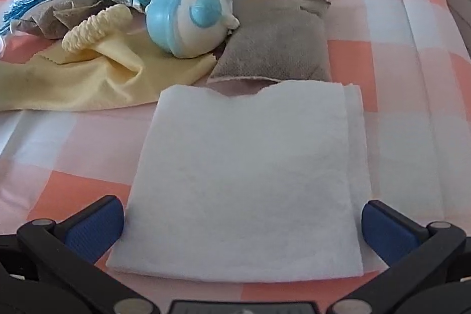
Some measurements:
Suppose the image is cut in two down the middle and only the right piece is saved. Is the yellow cloth at (x=102, y=67) in the saved piece?
A) no B) yes
Answer: A
Suppose a camera move to centre the yellow cloth at (x=102, y=67) is too small. Which side of centre will the yellow cloth at (x=102, y=67) still be on, right or left?
A) left B) right
Answer: A
If the blue-and-white round toy were tagged 'large' and the white cloth at (x=246, y=188) tagged 'small', would the tags be wrong?
A) no B) yes
Answer: B
If a camera's view just spans the white cloth at (x=246, y=188), would the blue-and-white round toy at that same distance fit inside it too?
A) yes B) no
Answer: A
